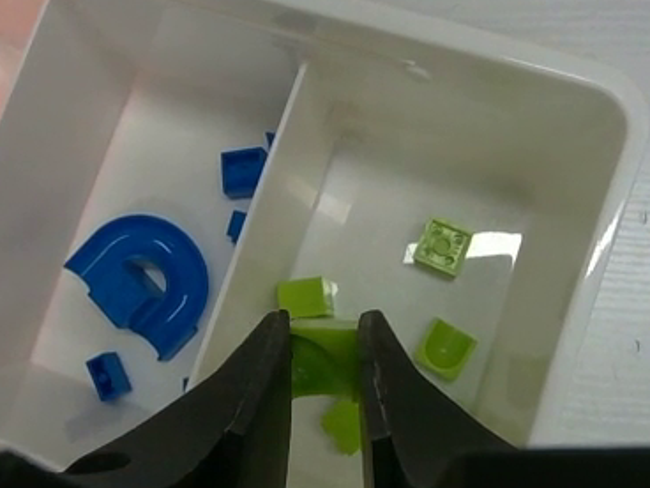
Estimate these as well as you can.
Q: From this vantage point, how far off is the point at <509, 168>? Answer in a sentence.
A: Along the camera's viewing axis, the point at <509, 168> is 22.5 cm out.
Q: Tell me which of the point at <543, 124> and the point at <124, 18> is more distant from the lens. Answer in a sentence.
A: Between the point at <543, 124> and the point at <124, 18>, the one lying at greater depth is the point at <124, 18>.
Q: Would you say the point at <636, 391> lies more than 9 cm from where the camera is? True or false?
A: True.
